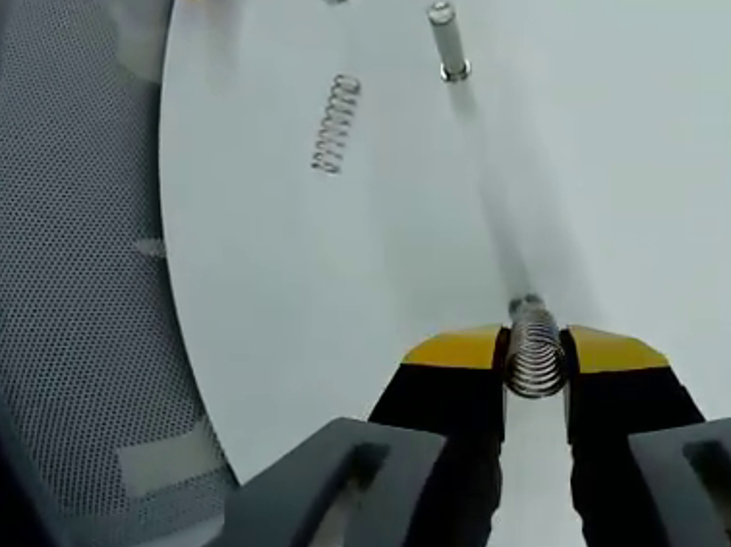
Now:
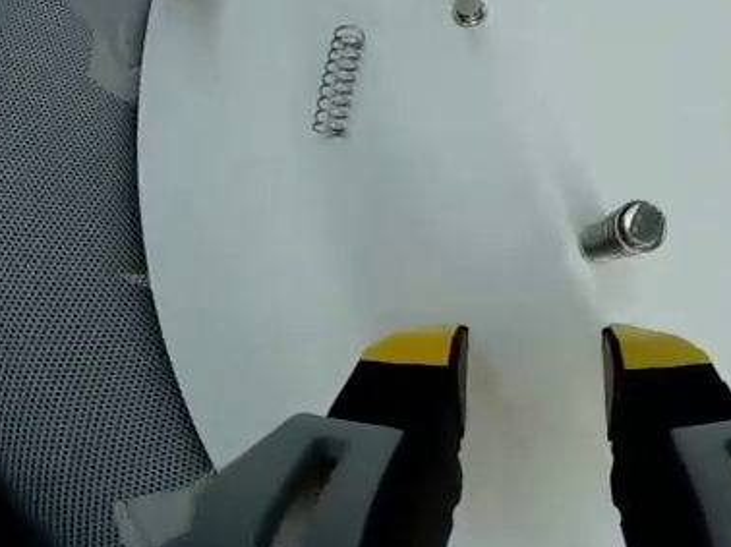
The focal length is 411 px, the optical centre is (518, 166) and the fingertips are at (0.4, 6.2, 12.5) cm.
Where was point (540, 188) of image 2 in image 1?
[514, 227]
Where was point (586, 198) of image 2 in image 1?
[557, 239]
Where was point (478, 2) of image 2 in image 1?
[462, 64]
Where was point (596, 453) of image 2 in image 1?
[555, 456]
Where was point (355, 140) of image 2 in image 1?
[349, 174]
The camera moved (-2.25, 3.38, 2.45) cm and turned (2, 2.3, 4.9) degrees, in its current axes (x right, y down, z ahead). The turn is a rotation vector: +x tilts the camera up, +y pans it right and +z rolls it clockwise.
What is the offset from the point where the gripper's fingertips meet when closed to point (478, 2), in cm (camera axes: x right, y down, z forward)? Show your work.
Same point in image 1: (462, 64)
Lens distortion: too large to triangulate
Depth ≈ 17.8 cm
Right of the camera ≈ -1.8 cm
Down from the camera ≈ -7.5 cm
From the fingertips = (right, down, depth) − fingertips = (-1.8, -7.5, 17.8) − (0.4, 6.2, 12.5) = (-2.2, -13.7, 5.3) cm
Would the fingertips close on that exact spot? no
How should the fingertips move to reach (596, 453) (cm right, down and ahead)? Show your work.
Same point in image 1: (555, 456)
Lens distortion: too large to triangulate
Depth ≈ 13.1 cm
Right of the camera ≈ 3.1 cm
Down from the camera ≈ 11.3 cm
From the fingertips = (right, down, depth) − fingertips = (3.1, 11.3, 13.1) − (0.4, 6.2, 12.5) = (2.7, 5.1, 0.6) cm
Would the fingertips close on that exact spot? no
